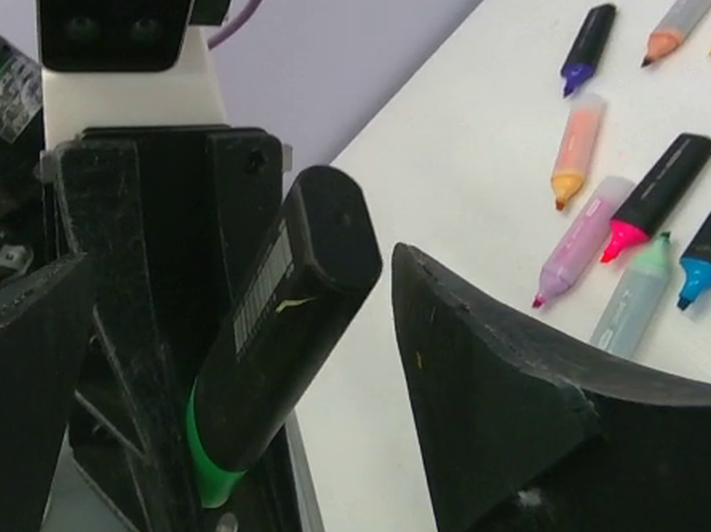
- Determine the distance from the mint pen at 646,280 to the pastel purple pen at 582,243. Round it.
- about 5 cm
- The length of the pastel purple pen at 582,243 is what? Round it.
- about 10 cm
